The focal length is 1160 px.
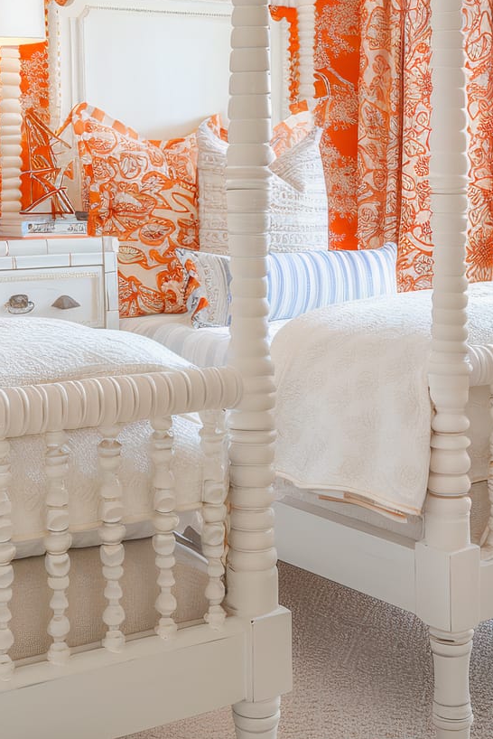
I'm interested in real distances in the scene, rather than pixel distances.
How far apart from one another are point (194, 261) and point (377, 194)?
4.50ft

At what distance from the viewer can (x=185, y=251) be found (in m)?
3.24

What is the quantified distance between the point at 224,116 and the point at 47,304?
44.2 inches

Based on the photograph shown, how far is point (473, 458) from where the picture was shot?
2.04 meters

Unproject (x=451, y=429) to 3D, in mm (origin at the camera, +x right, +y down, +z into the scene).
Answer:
(336, 97, 1936)

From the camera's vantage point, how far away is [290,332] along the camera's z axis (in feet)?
7.63

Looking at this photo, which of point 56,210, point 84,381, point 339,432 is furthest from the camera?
point 56,210

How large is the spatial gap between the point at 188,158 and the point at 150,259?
425 millimetres

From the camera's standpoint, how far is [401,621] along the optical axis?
8.73 feet

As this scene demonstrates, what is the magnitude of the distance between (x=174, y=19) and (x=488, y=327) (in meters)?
2.22

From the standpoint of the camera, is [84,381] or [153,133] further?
[153,133]

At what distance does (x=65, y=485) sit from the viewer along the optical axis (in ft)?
4.97

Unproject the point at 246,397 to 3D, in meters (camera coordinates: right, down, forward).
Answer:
(0.00, 0.04, 1.66)

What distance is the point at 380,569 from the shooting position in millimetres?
2091

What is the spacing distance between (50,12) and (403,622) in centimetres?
220

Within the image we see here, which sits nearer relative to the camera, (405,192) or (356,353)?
(356,353)

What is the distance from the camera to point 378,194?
14.1 ft

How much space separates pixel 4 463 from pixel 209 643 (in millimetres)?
422

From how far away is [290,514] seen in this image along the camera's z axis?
231 centimetres

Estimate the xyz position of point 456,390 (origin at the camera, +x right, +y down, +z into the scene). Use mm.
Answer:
(343, 33, 1925)

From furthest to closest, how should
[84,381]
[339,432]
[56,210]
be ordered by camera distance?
1. [56,210]
2. [339,432]
3. [84,381]

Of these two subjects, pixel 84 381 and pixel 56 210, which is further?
pixel 56 210

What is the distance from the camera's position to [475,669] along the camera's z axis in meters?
2.38
